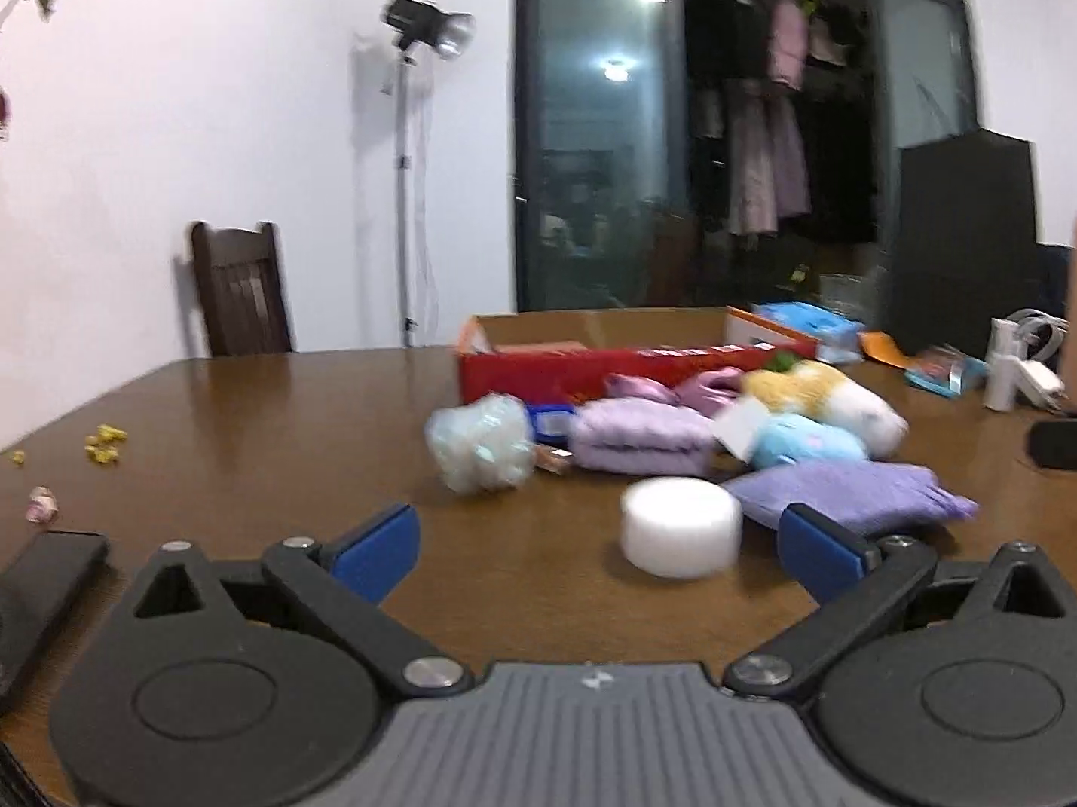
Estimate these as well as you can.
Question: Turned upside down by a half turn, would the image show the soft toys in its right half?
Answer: no

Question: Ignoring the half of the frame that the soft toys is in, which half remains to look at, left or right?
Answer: left

